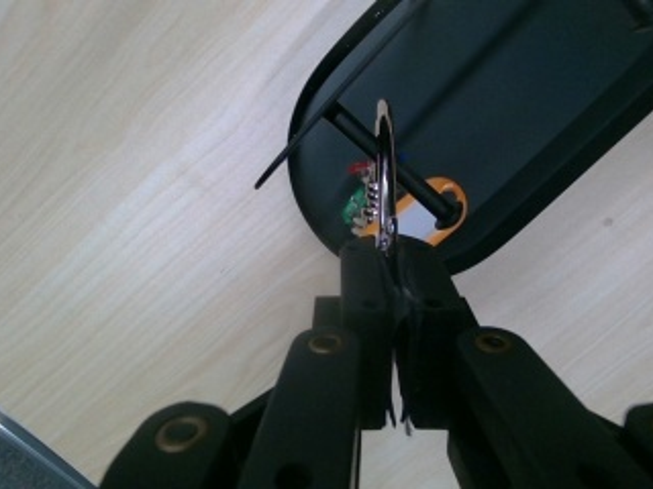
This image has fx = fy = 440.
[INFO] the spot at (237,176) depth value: 285 millimetres
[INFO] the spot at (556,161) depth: 279 millimetres
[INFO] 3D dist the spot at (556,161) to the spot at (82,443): 384 millimetres
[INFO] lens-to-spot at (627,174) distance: 282 millimetres
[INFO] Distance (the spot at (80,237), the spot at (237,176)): 111 millimetres
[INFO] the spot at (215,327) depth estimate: 307 millimetres
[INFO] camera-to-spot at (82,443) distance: 327 millimetres
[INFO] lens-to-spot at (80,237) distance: 294 millimetres
